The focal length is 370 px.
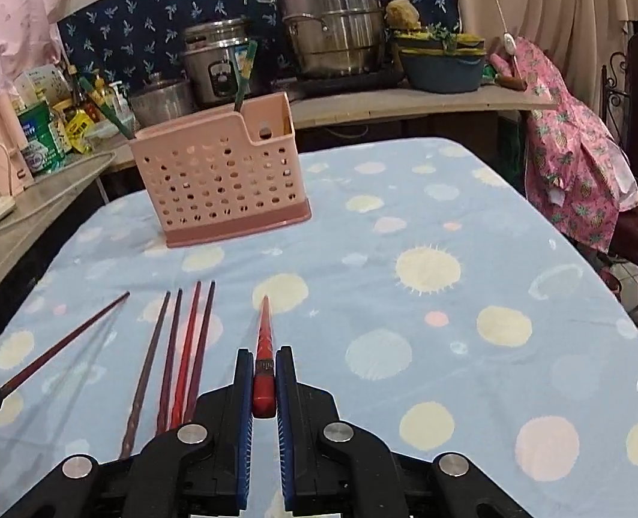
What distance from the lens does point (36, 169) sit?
2.496ft

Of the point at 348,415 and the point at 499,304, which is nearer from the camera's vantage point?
the point at 348,415

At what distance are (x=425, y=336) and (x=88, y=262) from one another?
440mm

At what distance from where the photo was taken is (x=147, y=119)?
0.916 meters

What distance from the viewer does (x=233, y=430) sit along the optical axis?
0.076 meters

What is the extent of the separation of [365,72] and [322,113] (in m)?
0.255

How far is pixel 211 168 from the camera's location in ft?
1.289

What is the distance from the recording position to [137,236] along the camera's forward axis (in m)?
0.484

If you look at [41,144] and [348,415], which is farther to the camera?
[41,144]

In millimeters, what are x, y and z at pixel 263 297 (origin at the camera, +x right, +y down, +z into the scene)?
(-50, 35, 338)

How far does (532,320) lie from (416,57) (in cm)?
75.5

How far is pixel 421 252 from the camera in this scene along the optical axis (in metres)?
0.358

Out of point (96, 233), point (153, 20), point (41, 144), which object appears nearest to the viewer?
point (96, 233)

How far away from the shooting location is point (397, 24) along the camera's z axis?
3.023 ft

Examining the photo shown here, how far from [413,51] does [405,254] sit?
26.53 inches

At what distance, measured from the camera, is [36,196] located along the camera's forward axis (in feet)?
1.912

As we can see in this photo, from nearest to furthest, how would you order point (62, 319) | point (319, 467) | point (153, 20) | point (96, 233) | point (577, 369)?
point (319, 467), point (577, 369), point (62, 319), point (96, 233), point (153, 20)

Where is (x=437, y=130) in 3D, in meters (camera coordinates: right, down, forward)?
(0.307, -0.322, 0.870)

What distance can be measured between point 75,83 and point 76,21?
298mm

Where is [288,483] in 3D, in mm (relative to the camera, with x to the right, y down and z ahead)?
(-5, 44, 64)

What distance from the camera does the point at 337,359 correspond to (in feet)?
0.887

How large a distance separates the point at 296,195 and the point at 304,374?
23.2 cm

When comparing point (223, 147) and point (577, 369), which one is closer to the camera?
point (577, 369)
